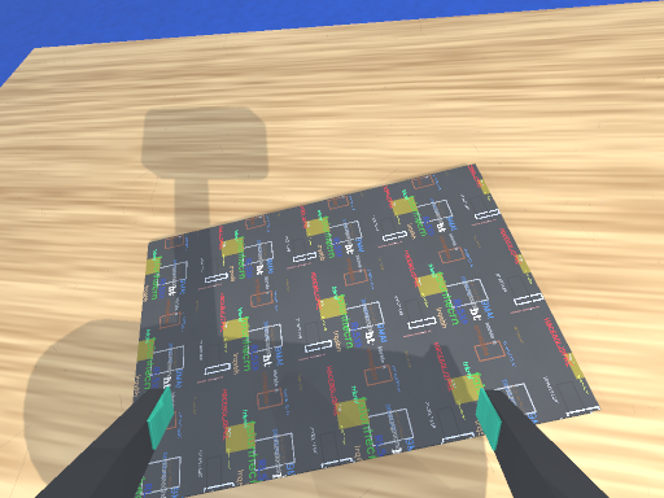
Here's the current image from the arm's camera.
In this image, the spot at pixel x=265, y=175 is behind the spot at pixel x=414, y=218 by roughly 48 mm.
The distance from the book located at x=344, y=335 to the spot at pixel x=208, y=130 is 201 mm.
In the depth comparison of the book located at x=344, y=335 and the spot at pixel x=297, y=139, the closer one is the book located at x=344, y=335.
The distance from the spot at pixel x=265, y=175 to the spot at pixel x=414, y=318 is 143 mm.
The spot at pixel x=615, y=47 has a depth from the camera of 274 mm.
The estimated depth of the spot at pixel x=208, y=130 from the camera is 300 mm.
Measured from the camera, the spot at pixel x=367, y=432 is 166 mm away.
